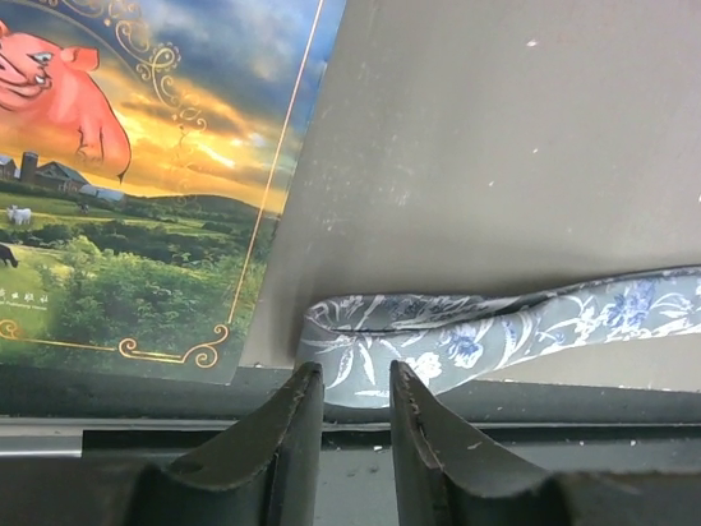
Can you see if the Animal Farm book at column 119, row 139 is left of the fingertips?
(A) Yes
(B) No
(A)
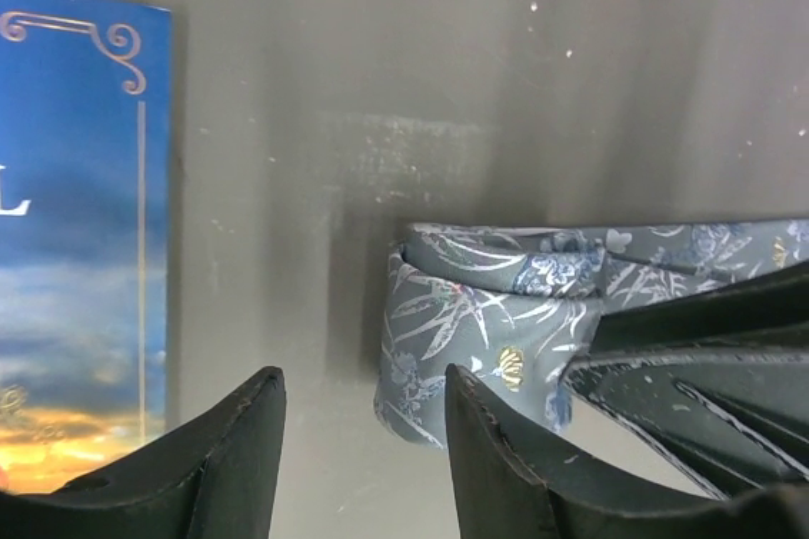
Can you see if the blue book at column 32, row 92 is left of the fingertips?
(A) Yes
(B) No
(A)
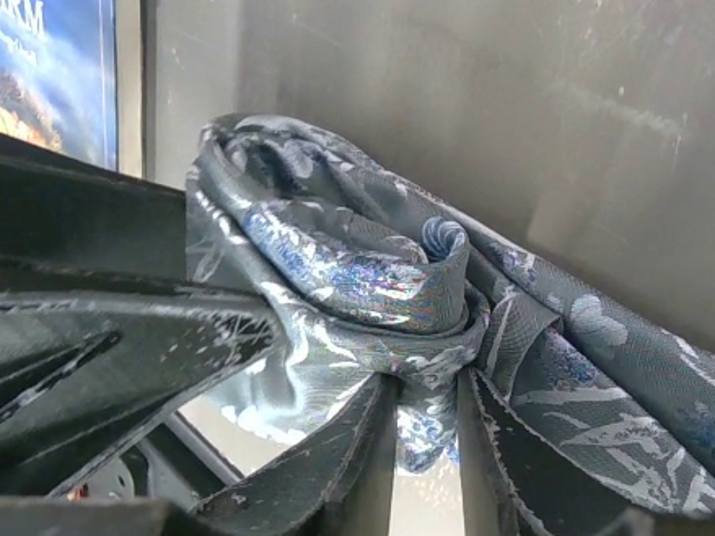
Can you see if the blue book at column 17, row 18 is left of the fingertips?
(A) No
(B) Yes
(B)
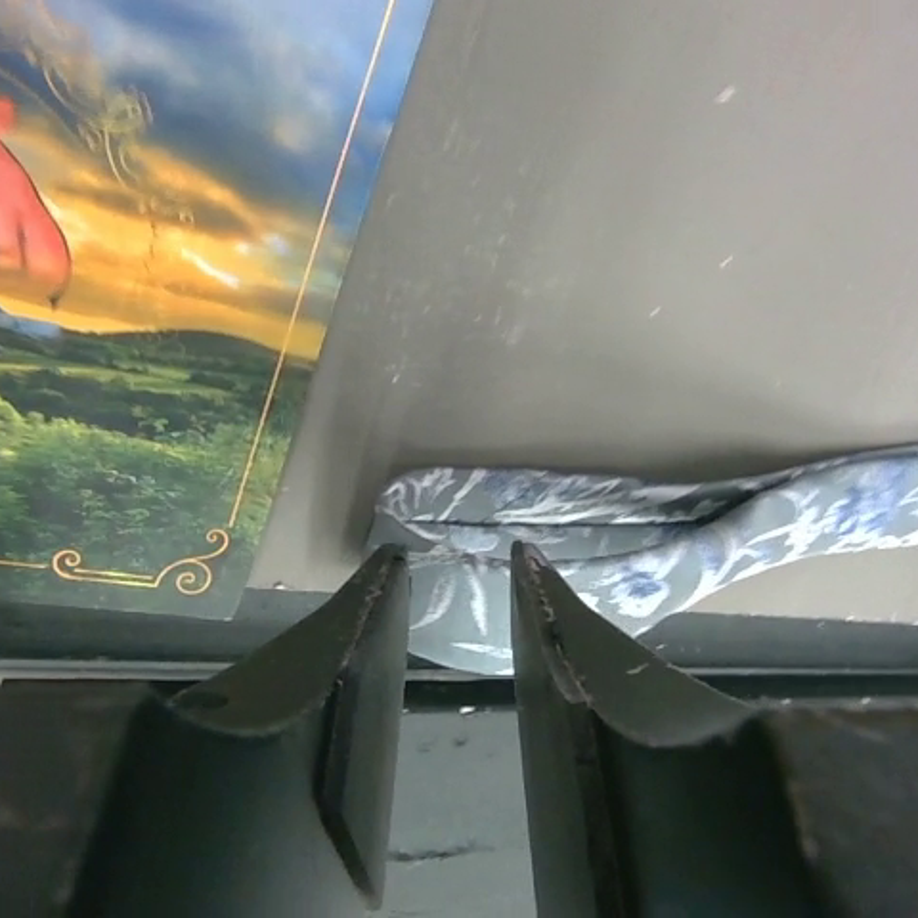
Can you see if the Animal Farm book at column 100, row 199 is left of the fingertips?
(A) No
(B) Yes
(B)
